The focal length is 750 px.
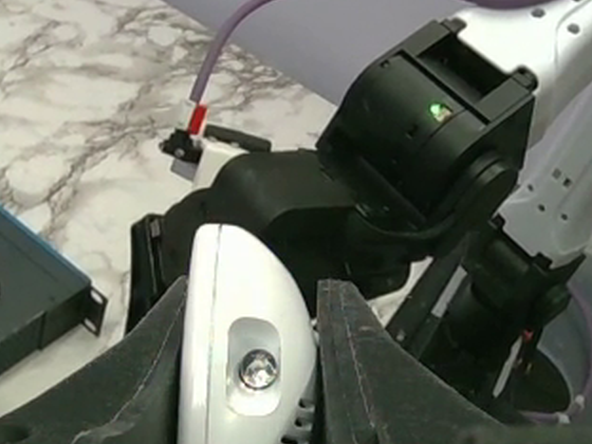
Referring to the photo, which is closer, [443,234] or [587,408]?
[443,234]

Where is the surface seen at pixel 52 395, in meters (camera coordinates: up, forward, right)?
(-0.021, 0.091, -0.030)

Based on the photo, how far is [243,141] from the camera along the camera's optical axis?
781mm

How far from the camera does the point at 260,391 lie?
9.9 cm

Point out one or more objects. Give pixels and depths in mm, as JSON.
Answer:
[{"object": "white remote control", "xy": [241, 405], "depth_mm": 97}]

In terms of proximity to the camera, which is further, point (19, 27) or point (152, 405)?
point (19, 27)

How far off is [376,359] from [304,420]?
0.013 metres

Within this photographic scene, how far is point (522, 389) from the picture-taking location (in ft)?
2.197

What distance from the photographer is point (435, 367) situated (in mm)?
647

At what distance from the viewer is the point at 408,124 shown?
0.325 metres

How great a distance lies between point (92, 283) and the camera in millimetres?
602

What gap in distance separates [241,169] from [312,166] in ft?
0.136

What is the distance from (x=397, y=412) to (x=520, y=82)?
27.4 cm

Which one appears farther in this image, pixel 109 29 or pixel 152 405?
pixel 109 29

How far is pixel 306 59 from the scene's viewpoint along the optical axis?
0.967m

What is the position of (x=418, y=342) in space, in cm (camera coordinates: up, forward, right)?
(-10.9, 67.4, 11.1)

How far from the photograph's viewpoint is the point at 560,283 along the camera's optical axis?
1.939 ft

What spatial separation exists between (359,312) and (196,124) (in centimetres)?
34.3
